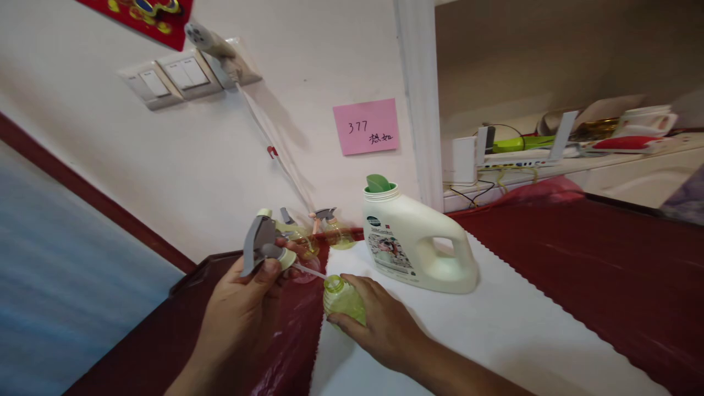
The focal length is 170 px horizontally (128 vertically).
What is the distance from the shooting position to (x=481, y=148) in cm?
56.2

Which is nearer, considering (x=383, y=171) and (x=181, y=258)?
(x=383, y=171)

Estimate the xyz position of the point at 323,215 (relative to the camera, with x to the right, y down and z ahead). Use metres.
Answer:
(-0.058, 0.059, 0.445)

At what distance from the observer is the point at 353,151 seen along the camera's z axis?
1.416 feet

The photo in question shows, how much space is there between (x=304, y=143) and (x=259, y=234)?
0.32 meters

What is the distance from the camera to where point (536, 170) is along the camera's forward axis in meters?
0.51

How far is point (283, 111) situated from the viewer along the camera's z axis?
0.38 meters

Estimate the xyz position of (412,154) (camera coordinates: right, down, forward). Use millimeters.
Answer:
(169, -144, 439)

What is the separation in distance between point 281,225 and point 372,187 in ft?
0.49

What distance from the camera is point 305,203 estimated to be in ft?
1.67

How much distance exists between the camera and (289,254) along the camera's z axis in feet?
0.65

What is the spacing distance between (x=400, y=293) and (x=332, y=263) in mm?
185

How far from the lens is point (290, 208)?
52.0 cm

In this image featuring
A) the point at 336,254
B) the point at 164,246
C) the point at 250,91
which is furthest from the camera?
the point at 164,246

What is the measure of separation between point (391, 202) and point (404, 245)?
0.10 metres

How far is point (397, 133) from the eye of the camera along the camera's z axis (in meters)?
0.41

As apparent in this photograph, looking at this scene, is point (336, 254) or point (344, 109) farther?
point (336, 254)

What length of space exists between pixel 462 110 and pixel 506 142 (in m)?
0.25

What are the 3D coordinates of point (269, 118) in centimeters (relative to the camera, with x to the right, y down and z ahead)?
(-17.1, -23.3, 38.7)

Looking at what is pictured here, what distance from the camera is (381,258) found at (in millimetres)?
342

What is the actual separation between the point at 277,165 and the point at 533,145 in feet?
3.23

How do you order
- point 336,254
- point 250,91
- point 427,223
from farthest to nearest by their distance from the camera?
point 336,254, point 250,91, point 427,223
